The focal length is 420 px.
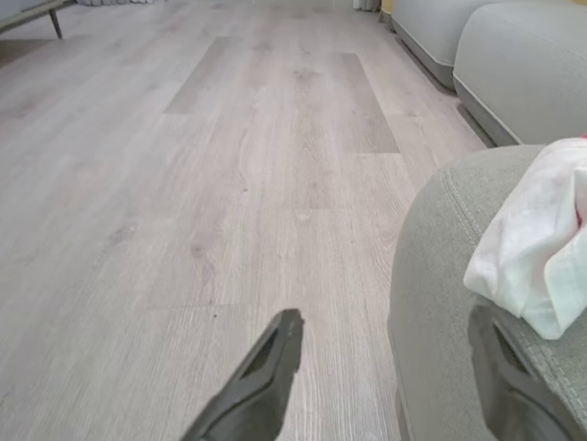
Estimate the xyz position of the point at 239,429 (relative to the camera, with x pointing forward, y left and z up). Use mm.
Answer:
(81, 10, -39)

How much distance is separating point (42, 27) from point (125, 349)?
8.801 feet

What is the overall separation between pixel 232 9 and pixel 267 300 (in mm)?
3086

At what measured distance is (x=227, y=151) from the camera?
1.291 meters

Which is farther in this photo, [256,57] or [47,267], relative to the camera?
[256,57]

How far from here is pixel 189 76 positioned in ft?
6.344

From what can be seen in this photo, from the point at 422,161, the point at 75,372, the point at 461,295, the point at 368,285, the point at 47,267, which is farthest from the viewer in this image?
the point at 422,161

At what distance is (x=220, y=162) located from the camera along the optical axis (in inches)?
48.56

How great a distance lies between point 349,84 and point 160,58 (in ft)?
3.013

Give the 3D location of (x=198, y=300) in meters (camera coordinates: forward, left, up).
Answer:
(0.780, 0.161, -0.142)

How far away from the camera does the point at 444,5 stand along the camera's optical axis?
1.624m

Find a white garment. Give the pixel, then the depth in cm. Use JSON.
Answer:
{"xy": [577, 226], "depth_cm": 19.6}

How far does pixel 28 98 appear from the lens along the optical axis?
1.717m

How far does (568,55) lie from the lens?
83.9cm

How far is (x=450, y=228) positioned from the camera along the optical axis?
0.335 m

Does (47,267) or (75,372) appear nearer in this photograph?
(75,372)

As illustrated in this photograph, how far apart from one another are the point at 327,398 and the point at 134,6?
356.3 centimetres

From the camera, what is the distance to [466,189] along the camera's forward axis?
1.157 ft
